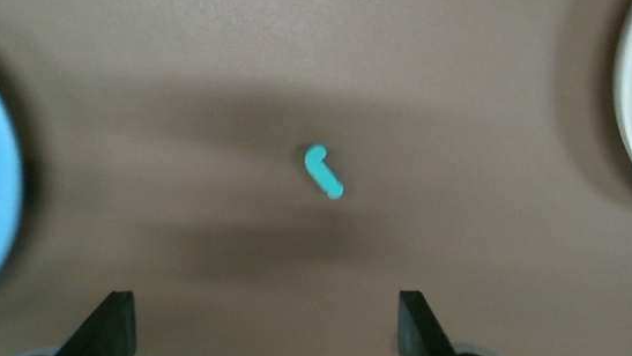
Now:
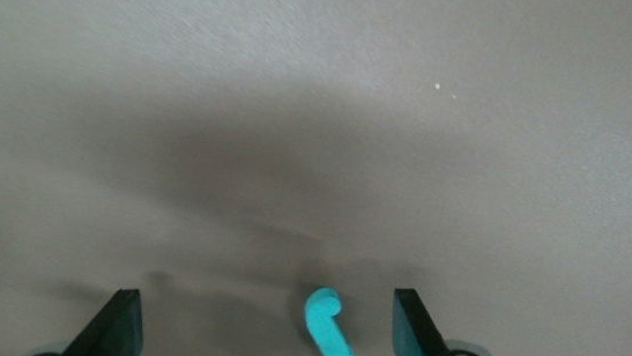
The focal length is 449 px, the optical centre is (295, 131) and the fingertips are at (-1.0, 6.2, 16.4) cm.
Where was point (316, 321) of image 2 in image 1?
[312, 164]
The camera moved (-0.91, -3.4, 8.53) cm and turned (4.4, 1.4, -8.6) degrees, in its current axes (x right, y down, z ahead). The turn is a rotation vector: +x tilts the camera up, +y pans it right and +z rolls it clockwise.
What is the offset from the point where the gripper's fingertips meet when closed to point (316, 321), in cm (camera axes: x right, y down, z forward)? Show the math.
Match in image 1: (312, 164)
Lens distortion: small
Without the rotation = (312, 164) rotated by (-4.4, -1.4, 8.6) degrees = (293, 200)
Parallax in y = 200 − 321 = -121 px
Pixels from centre = 200 − 131 = 69 px
Depth = (focal length × move down − pixels from centre × move ahead) / parallax = (449 × (-3.4) − 69 × 8.53) / (-121) = (-1526.6 − 588.57) / (-121) = -2115.17 / (-121) = 17.5 cm
Right of the camera = (x − centre x) × depth / focal length = (316 − 295) × 17.5 / 449 = 0.8 cm
Down from the camera = (y − centre y) × depth / focal length = (321 − 131) × 17.5 / 449 = 7.4 cm
Offset = (right, down, depth) − fingertips = (0.8, 7.4, 17.5) − (-1.0, 6.2, 16.4) = (1.8, 1.2, 1.1) cm
Between the fingers? maybe
